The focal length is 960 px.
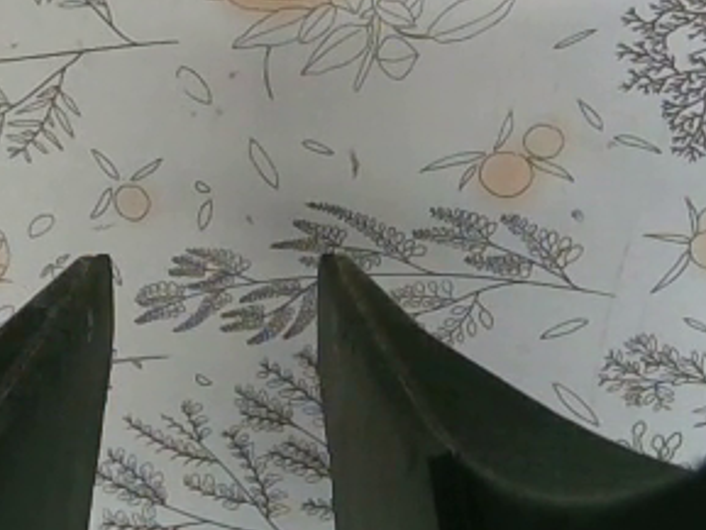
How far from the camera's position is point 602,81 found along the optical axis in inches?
8.40

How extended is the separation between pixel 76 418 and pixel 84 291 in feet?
0.060

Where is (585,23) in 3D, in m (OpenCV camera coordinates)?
(0.050, -0.052, 0.210)

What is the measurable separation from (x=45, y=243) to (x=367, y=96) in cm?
9.0

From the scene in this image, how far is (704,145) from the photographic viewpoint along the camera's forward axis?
8.48 inches

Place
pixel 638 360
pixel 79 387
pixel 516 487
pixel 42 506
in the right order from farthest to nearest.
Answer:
pixel 638 360, pixel 79 387, pixel 42 506, pixel 516 487

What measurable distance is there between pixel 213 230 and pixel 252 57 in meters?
0.043

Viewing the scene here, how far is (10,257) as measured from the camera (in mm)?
241

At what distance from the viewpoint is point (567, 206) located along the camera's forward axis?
0.222m

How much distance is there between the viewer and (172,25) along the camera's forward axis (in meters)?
0.218

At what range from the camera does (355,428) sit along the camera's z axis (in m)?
0.111

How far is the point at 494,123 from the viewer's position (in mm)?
218

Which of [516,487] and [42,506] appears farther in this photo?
[42,506]

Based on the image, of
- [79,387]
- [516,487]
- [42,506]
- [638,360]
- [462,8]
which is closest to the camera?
[516,487]

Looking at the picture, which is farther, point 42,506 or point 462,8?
point 462,8

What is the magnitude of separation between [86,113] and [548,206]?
0.111 metres

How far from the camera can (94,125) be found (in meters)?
0.228

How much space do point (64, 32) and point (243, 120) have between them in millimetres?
49

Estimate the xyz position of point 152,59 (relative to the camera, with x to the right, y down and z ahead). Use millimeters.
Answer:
(-47, -49, 221)

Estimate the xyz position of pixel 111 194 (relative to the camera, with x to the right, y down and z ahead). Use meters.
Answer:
(-0.060, -0.017, 0.233)

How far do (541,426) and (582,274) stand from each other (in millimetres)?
144

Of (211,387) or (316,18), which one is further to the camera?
(211,387)

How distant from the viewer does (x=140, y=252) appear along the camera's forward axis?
23.6cm
